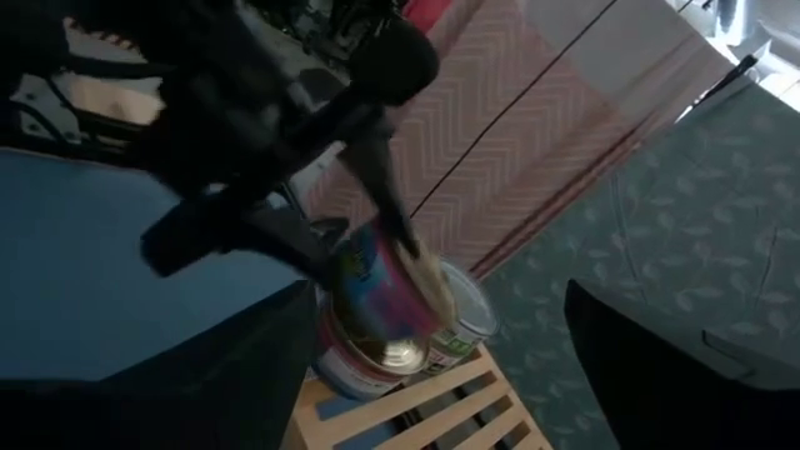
If a portrait-mode effect kept the foreground crisp and blurred the background, which of the lid at (473, 306) or the blue-and-red salmon can at (393, 311) would end up blurrier?
=> the lid
After a vertical cut through the gripper's center, which piece, left or right, should I keep to hold on to the lid at (473, 306)?
=> right
Would the lid at (473, 306) need a longer hook than the blue-and-red salmon can at (393, 311) to pull it in to the camera?
=> yes
